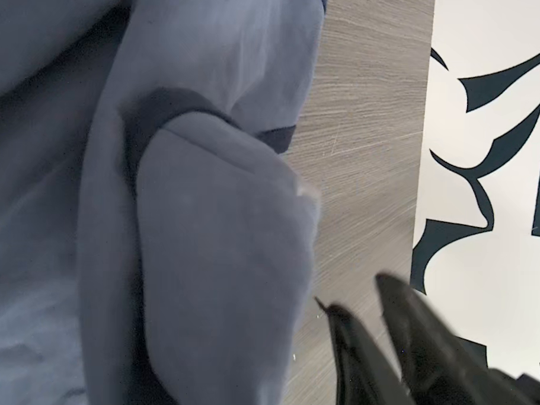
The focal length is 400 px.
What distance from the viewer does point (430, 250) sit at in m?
0.614

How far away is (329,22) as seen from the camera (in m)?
0.315

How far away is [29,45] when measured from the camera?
5.59 inches

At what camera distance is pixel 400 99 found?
45.7 cm

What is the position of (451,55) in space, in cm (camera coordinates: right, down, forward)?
(23.9, -18.0, 55.8)

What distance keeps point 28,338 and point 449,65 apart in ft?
1.884

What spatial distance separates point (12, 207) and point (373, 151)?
34.0cm

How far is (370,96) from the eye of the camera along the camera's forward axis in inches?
15.50

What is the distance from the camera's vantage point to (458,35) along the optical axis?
549 millimetres

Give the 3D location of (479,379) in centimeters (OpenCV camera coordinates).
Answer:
(6.9, 5.5, 13.2)

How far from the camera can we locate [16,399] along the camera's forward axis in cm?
14.9

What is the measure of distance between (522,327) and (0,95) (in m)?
0.639

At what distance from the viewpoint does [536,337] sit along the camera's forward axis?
54.9 cm

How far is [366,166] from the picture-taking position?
404 mm

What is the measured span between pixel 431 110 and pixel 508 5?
5.40 inches

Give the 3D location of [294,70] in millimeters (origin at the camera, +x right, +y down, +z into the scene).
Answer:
(14, -74, 248)
